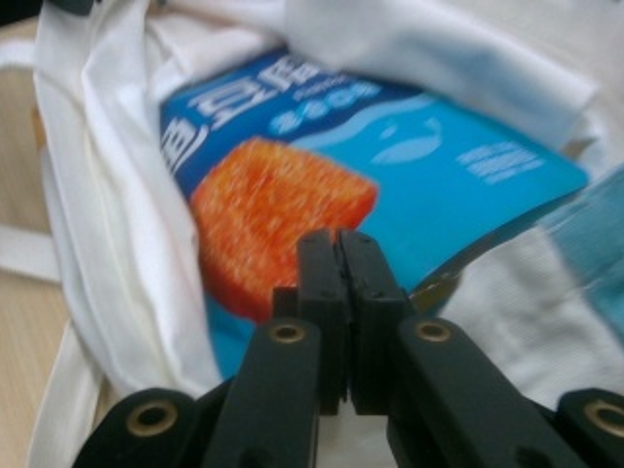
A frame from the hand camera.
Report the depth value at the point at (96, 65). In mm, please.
210
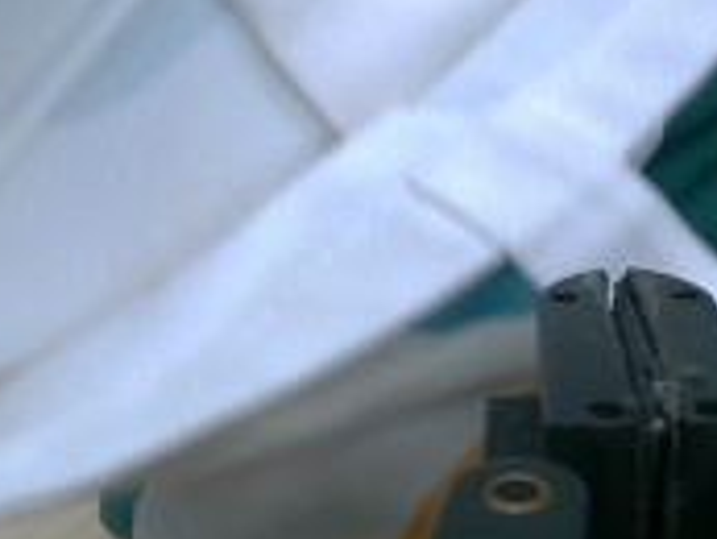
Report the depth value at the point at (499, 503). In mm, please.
68
